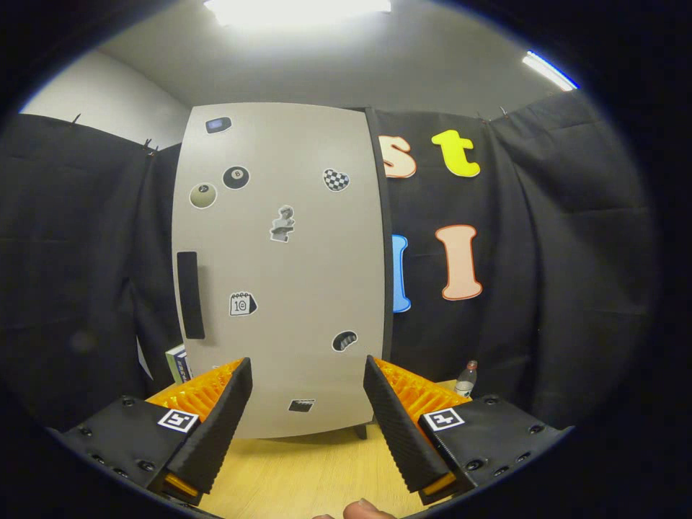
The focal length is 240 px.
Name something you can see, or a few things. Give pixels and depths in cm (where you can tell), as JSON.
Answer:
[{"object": "shoe cabinet door", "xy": [281, 273]}, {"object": "small bottle", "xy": [466, 378], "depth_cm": 55.5}, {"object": "worktop", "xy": [306, 472]}, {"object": "black cloth wall", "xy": [566, 288]}, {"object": "dark vertical handle", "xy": [189, 295]}]

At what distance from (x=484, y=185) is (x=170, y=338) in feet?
4.990

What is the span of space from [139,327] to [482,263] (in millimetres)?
1471

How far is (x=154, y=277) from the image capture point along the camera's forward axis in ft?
2.429

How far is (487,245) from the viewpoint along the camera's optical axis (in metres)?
0.819

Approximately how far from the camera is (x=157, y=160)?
0.780m

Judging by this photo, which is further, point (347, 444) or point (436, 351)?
point (436, 351)

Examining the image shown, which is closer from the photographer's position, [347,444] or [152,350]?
[347,444]

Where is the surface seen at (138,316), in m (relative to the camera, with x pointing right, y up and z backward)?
(-0.887, -0.281, -0.701)

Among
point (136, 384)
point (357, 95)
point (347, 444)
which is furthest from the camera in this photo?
point (357, 95)

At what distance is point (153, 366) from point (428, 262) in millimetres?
1320

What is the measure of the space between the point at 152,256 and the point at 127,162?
1.825ft

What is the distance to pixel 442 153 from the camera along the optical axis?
873mm

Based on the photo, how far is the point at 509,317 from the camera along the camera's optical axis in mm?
731

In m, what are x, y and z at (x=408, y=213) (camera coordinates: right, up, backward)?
(0.243, 0.204, -0.874)

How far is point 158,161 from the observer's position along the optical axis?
30.71 inches

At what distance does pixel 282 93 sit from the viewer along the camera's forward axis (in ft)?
3.550

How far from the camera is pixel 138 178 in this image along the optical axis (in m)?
0.714
